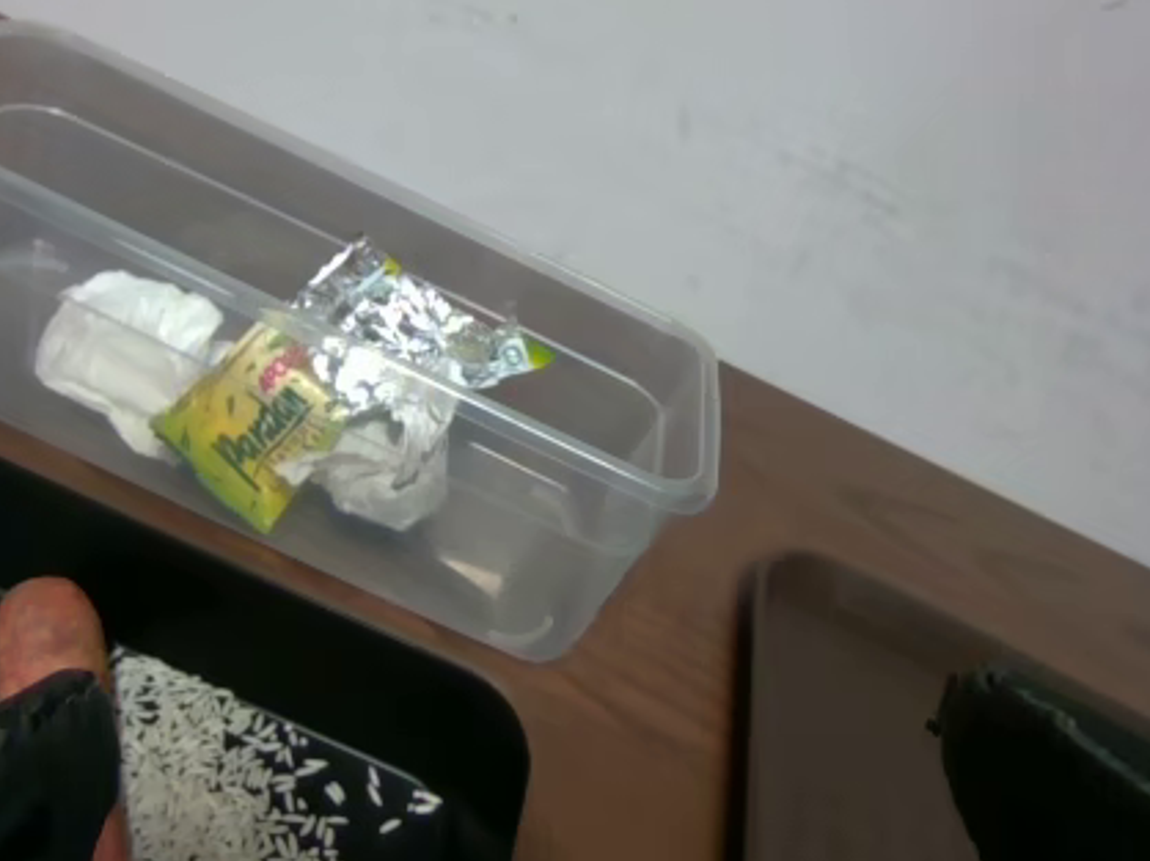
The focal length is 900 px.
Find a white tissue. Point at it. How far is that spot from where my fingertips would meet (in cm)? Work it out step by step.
Where the fingertips would meet: at (514, 713), depth ~ 9.5 cm
White tissue: at (122, 356), depth ~ 28.9 cm
Ahead = object depth - fingertip depth = 28.9 - 9.5 = 19.4 cm
Right of the fingertips ~ -12.9 cm
Down from the fingertips ~ -4.7 cm
Straight-line distance = sqrt(ahead**2 + right**2 + down**2) = sqrt(19.4**2 + (-12.9)**2 + (-4.7)**2) = 23.8 cm
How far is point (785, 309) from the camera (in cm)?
60.2
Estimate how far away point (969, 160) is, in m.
0.539
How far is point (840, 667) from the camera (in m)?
0.400
